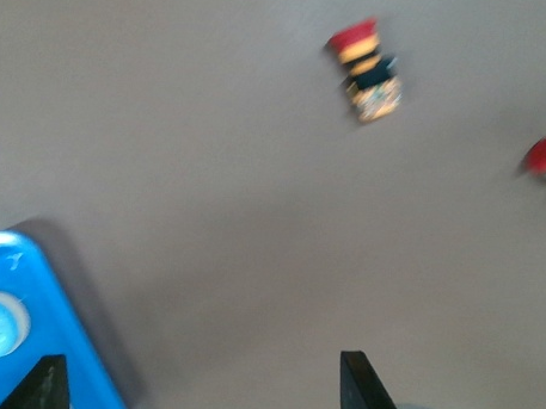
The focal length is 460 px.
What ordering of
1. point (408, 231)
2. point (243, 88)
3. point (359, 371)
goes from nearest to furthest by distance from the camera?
point (359, 371), point (243, 88), point (408, 231)

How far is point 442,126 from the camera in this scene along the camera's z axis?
1.380 ft

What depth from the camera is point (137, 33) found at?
1.303 feet

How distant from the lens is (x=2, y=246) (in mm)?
398

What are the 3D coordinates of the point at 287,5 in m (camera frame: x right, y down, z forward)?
(0.012, -0.173, 0.397)

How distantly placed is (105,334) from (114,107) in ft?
0.73

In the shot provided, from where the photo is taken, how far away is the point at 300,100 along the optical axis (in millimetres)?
412

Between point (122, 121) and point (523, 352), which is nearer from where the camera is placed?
point (122, 121)

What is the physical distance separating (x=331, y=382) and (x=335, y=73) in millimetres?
296

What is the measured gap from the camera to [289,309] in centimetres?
44.9

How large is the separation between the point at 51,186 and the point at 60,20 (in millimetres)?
151

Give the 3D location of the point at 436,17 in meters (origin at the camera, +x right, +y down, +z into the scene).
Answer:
(0.139, -0.161, 0.403)

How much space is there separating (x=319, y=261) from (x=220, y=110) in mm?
168

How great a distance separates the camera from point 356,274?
44.4 centimetres

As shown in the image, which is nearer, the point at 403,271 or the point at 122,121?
the point at 122,121

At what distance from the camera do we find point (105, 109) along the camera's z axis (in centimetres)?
40.8

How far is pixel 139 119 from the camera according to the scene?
1.349ft

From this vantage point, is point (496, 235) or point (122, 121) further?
point (496, 235)

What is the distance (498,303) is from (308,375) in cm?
19.2

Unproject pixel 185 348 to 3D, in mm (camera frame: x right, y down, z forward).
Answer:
(-87, 143, 455)

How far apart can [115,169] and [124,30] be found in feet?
0.41

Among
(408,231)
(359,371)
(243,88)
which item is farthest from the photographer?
(408,231)

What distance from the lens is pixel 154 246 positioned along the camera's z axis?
1.424 feet
